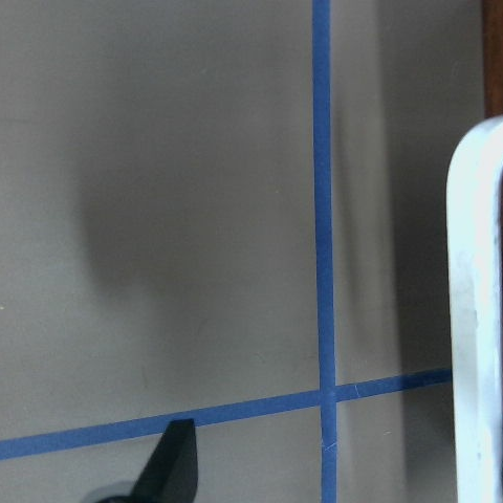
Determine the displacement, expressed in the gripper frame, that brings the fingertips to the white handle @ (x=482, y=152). right 3.8 centimeters; up 8.8 centimeters; back 1.3 centimeters
